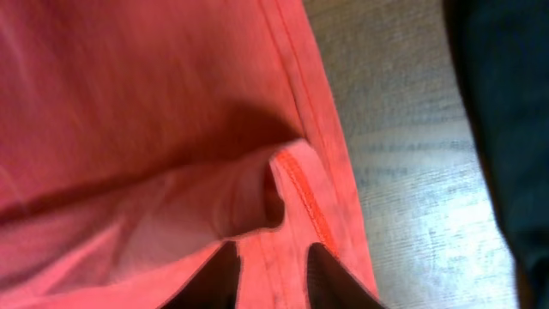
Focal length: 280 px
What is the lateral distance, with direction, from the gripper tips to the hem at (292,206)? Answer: Right: 0.9 centimeters.
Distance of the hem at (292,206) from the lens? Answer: Approximately 12.2 centimeters.
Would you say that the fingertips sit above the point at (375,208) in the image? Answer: No.
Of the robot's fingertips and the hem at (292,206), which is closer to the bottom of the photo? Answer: The robot's fingertips.
